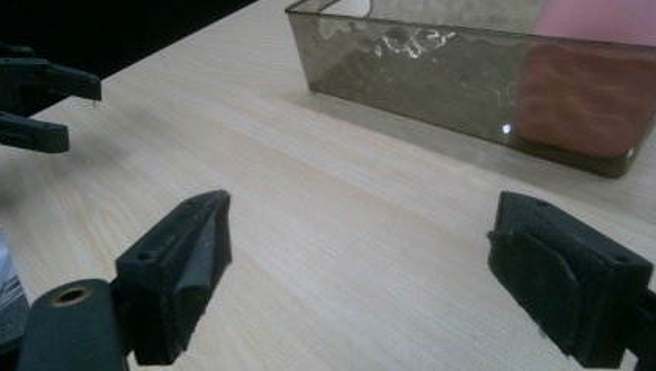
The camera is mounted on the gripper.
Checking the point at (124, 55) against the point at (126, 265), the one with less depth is the point at (126, 265).
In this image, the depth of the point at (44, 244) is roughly 258 millimeters.
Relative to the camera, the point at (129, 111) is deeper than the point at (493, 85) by 195 millimeters.
